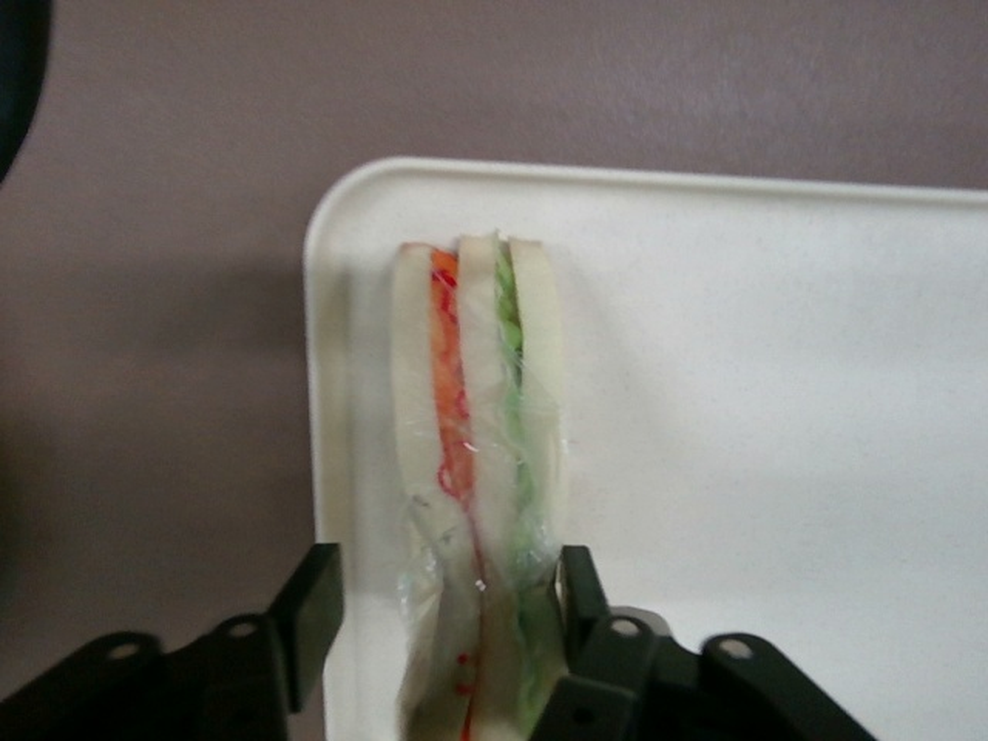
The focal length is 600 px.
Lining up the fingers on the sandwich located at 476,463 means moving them 0.7 cm right and 3.3 cm up.
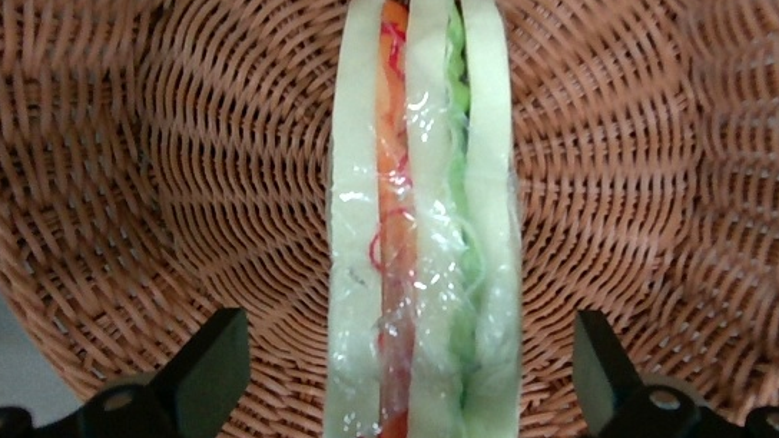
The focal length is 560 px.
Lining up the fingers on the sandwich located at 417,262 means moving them 0.2 cm right and 2.6 cm up.
